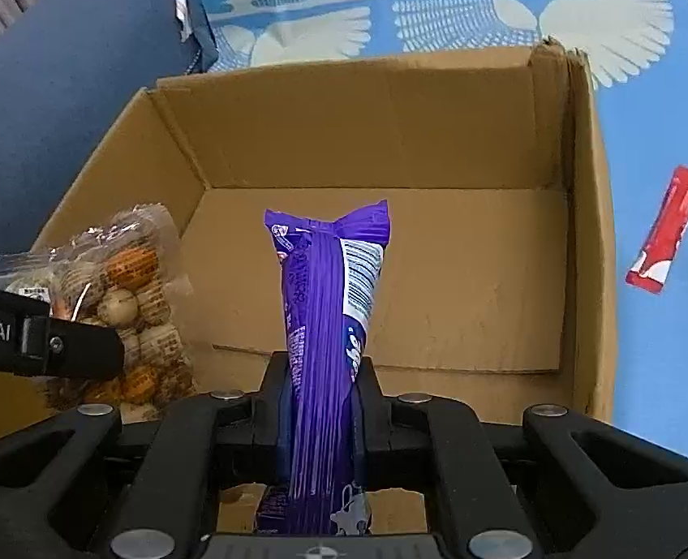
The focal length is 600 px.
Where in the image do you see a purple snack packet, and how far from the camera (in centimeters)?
(324, 323), 12.5 centimeters

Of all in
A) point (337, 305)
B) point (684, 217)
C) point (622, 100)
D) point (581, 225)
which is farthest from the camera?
point (622, 100)

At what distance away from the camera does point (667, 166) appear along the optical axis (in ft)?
1.226

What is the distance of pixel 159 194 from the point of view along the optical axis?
39.8cm

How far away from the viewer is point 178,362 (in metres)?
0.235

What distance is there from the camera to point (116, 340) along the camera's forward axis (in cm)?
19.5

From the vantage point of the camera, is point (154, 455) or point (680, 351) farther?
point (680, 351)

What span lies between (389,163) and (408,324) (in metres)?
0.111

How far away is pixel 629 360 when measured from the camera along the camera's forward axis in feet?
1.012

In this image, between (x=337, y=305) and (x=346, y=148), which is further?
(x=346, y=148)

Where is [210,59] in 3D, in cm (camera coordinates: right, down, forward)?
(-14.3, -23.5, 61.2)

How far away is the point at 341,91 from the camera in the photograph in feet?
1.145

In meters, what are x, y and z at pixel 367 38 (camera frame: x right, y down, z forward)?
(0.024, -0.234, 0.561)

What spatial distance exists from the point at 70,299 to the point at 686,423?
0.963 feet

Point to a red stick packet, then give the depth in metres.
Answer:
[668, 239], 0.342 metres

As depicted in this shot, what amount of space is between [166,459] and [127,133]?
333mm

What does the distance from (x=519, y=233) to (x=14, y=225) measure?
0.334 meters

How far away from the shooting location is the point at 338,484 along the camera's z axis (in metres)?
0.108

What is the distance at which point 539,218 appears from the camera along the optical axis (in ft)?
1.149
